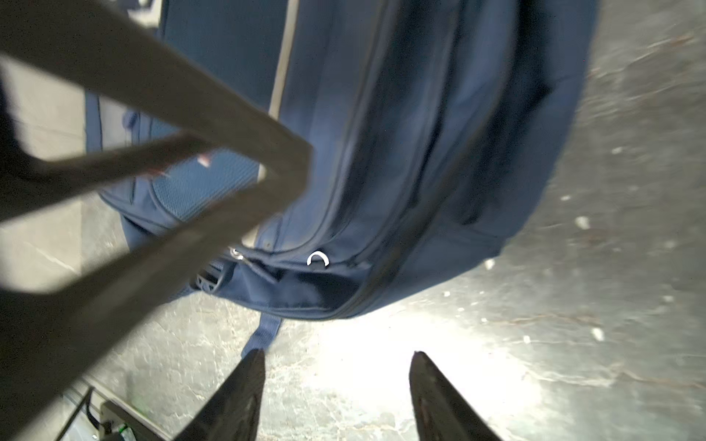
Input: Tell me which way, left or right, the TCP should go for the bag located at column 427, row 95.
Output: right
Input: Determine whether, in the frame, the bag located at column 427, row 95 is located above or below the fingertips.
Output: Above
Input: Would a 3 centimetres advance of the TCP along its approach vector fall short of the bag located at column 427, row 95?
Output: Yes
